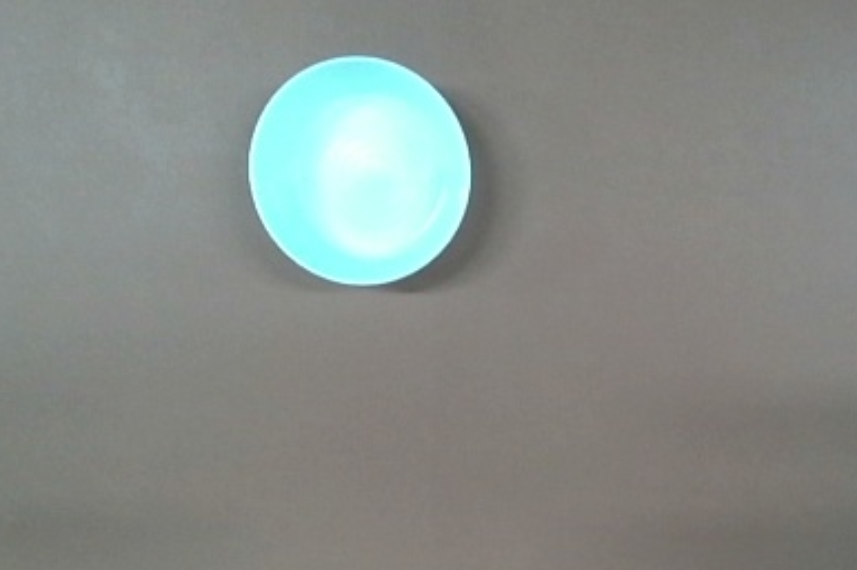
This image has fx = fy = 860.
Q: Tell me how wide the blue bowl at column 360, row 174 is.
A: about 122 millimeters
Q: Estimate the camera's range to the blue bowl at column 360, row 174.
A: about 499 millimeters
